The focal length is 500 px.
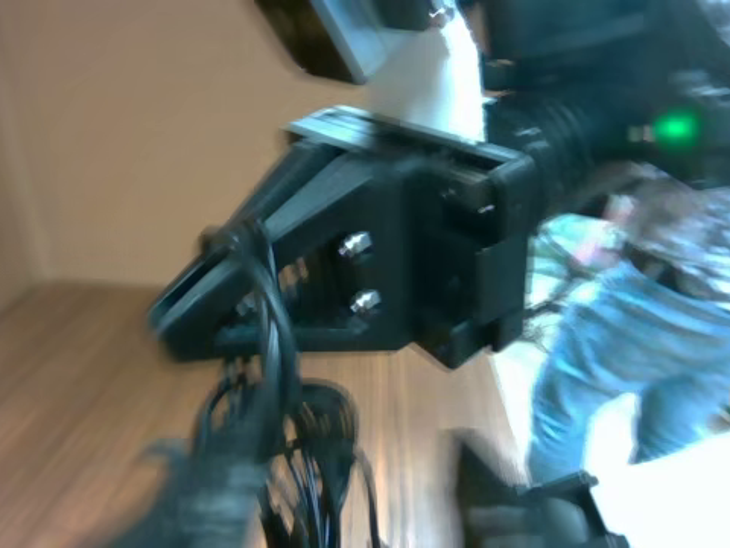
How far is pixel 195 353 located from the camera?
0.14 meters

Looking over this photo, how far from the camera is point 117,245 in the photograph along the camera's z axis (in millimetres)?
876

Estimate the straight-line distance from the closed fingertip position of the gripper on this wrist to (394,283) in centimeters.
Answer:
6.6

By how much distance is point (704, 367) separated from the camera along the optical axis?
94.9cm

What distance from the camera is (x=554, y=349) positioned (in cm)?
111.9

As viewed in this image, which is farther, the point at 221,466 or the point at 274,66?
the point at 274,66

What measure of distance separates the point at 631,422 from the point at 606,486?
38.10 inches

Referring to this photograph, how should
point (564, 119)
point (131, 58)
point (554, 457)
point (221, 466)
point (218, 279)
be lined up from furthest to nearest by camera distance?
1. point (554, 457)
2. point (131, 58)
3. point (564, 119)
4. point (218, 279)
5. point (221, 466)

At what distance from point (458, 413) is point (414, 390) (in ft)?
0.23

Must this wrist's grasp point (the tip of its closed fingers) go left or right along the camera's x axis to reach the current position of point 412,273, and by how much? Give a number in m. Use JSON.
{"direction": "right", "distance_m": 0.018}

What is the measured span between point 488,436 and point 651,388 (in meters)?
0.68

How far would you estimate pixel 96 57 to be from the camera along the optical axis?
732mm

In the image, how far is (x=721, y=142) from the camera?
17.1 centimetres

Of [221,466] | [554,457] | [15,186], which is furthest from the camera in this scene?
[554,457]

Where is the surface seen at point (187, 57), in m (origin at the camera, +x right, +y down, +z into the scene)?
(-0.267, -0.326, 0.730)

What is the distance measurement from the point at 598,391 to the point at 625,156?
3.219 ft

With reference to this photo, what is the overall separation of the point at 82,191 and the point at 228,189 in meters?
0.26

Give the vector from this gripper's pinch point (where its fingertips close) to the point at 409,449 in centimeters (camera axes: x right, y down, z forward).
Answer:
(5.7, 17.9, 50.3)

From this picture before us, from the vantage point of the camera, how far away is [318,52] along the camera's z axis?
0.14m

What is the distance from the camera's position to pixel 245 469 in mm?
77

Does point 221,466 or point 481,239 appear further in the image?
point 481,239

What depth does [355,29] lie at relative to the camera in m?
0.13

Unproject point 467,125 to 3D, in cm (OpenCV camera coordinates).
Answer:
(3.2, -4.6, 15.3)

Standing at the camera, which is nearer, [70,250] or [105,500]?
[105,500]

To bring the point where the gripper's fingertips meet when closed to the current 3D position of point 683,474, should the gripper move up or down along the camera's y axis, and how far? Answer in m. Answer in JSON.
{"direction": "down", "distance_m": 0.099}

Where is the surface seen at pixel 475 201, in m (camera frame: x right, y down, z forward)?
(0.030, -0.020, 0.137)
